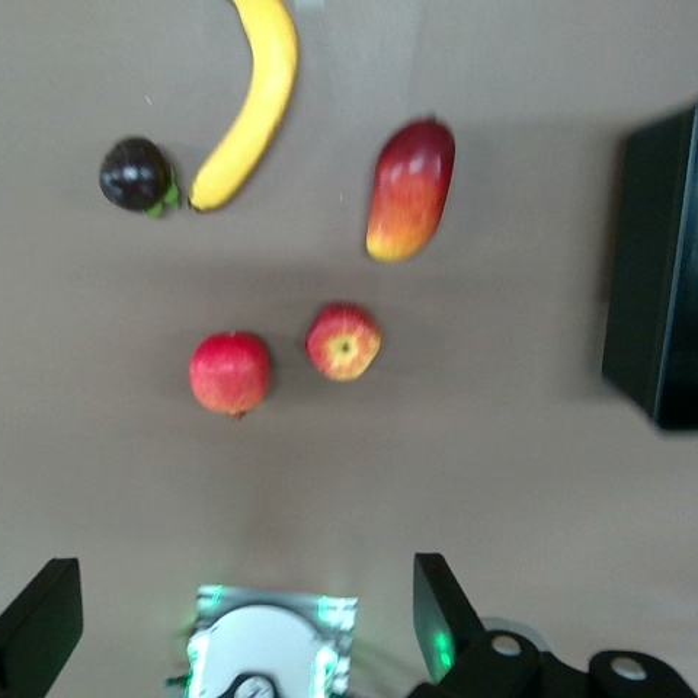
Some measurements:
Would the centre of the photo get closer to the box @ (646, 262) if the box @ (646, 262) were nudged slightly leftward?
(A) no
(B) yes
Answer: B
I want to add a text label beside the apple on its side away from the gripper. Should it go to the left or right of the apple?
(A) right
(B) left
Answer: A
In pixel coordinates where y counts downward from the top row, which of the banana or the apple has the smaller y value?
(A) the apple
(B) the banana
Answer: B
If the centre marker had to be moved to sit on the box @ (646, 262), should the marker go right or left?
(A) right
(B) left
Answer: A
